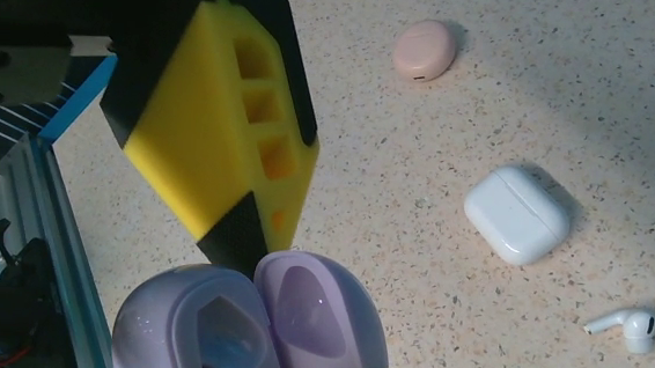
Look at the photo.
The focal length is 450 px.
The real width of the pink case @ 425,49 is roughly 1.9in.
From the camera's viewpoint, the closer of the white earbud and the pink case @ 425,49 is the white earbud.
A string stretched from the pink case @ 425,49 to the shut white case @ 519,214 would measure 6.0in.
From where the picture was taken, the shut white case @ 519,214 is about 10.2in away.
